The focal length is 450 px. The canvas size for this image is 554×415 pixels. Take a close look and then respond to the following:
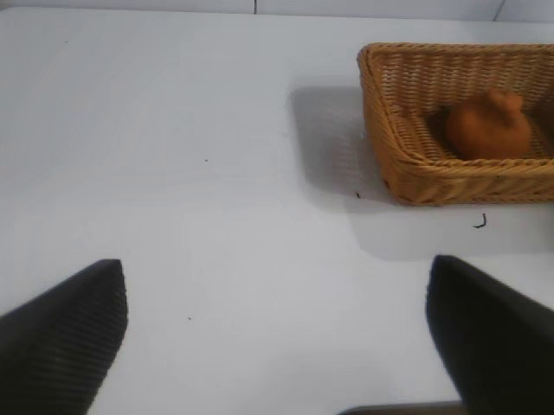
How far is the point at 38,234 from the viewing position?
16.38 inches

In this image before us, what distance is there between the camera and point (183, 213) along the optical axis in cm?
44.0

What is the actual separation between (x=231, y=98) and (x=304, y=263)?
0.814 ft

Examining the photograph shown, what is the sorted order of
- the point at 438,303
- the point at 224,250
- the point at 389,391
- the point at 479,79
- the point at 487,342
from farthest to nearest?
the point at 479,79 > the point at 224,250 > the point at 389,391 > the point at 438,303 > the point at 487,342

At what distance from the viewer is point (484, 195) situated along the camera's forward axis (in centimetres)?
43.2

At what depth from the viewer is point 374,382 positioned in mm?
349

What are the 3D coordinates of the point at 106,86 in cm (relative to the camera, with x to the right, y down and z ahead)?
(-20.8, -13.4, 56.1)

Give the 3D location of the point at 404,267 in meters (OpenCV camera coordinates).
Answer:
(0.117, 0.066, 0.415)

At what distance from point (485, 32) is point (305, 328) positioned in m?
0.584

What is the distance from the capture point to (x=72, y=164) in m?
0.472

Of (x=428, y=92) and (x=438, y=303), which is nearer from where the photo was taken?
(x=438, y=303)

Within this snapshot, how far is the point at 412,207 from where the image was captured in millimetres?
458

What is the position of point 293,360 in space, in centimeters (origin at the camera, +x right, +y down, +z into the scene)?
(1.4, 12.9, 35.7)

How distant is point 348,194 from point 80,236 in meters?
0.260

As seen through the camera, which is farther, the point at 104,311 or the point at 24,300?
the point at 24,300

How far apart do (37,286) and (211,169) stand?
19.1 centimetres

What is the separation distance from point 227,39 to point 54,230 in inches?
14.45

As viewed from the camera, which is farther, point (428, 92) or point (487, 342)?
point (428, 92)

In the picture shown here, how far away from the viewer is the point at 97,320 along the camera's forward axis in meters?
0.108

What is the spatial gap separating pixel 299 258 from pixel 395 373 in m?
0.125

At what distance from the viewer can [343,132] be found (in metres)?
0.533

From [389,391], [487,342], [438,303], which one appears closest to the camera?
[487,342]

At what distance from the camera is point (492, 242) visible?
0.440 meters
